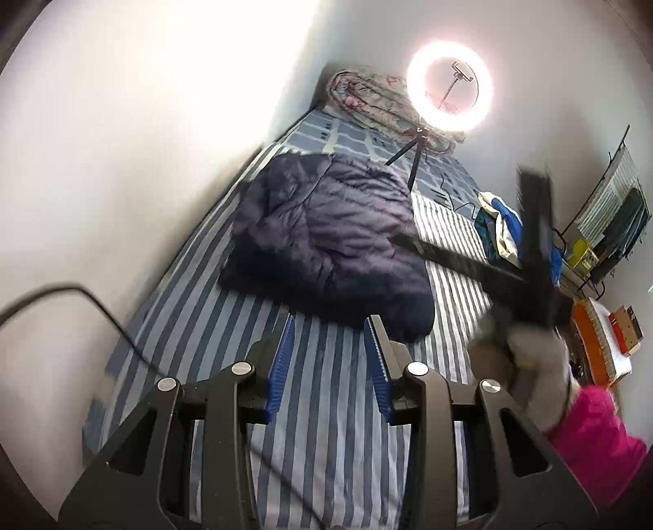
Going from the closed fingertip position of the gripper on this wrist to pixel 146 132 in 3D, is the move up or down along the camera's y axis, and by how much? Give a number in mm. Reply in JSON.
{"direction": "up", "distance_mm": 148}

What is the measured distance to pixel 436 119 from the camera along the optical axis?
570 mm

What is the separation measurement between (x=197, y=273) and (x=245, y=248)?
0.068 meters

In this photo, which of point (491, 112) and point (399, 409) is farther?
point (491, 112)

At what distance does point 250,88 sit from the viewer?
34.2 cm

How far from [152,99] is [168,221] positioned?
0.540ft

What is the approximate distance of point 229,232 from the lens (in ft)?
1.092

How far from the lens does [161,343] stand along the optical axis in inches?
7.70

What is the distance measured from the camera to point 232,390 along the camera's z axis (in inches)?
2.54

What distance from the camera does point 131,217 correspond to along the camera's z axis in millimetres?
186

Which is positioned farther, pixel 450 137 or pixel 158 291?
pixel 450 137

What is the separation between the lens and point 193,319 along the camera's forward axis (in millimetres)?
230

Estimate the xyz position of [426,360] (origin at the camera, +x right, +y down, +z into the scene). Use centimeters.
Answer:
(13.4, 14.0, 29.9)

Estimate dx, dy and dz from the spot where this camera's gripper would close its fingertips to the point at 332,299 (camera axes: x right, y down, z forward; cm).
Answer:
(0.6, 1.6, 16.4)

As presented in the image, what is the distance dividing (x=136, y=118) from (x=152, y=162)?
0.196 ft

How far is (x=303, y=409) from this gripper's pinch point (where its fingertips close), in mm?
137

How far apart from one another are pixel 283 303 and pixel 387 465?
21.8cm

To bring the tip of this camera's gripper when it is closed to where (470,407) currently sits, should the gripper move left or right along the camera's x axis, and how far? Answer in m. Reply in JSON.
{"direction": "right", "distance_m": 0.050}

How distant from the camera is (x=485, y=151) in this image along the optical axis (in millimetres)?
1441

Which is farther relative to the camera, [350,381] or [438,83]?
[438,83]

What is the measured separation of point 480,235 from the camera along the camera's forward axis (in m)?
0.663

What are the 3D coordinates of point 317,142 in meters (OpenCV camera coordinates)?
(-0.033, -0.380, 0.761)

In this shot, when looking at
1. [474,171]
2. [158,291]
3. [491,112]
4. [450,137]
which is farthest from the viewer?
[474,171]

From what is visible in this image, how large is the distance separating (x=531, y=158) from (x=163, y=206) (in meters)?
2.235

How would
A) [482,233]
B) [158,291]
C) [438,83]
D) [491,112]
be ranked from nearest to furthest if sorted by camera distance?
1. [158,291]
2. [438,83]
3. [482,233]
4. [491,112]

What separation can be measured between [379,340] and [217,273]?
23.6cm

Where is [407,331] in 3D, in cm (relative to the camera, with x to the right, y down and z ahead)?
(10.2, 9.4, 29.6)
